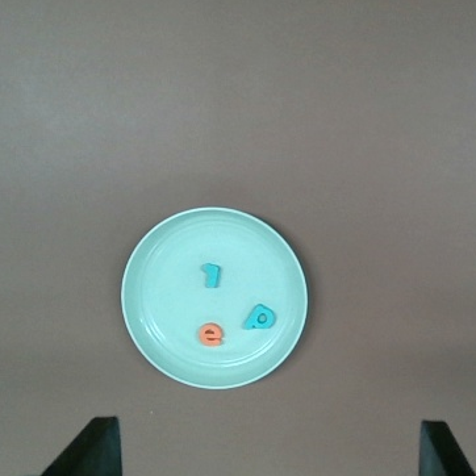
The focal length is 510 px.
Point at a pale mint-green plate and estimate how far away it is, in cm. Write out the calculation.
Location: (175, 291)
Edges: (121, 298), (307, 298)
Size in the image = 307 − 121 = 186 px
Real size ≈ 19.8 cm
Distance from the camera = focal length × real size ÷ size in the image = 510 × 19.8 ÷ 186 = 54.3 cm
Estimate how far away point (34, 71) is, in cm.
54.0
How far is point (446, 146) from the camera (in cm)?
54.4
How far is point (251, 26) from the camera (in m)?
0.53
